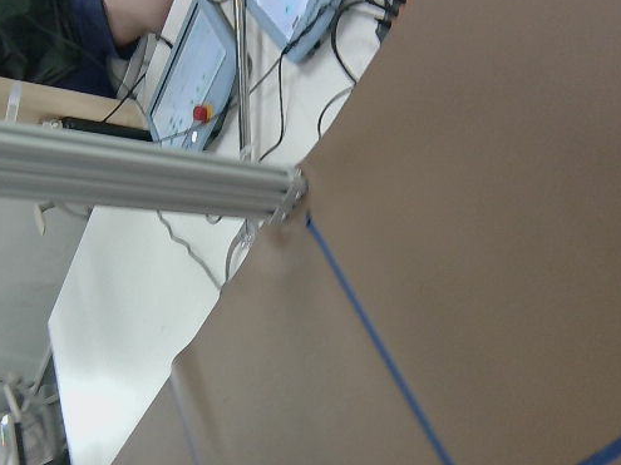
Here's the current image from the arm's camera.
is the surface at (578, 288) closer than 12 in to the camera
No.
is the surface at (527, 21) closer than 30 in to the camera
Yes.
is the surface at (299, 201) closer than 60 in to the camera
Yes.
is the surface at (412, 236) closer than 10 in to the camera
No.
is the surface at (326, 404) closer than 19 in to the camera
No.
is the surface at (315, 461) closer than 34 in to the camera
Yes.
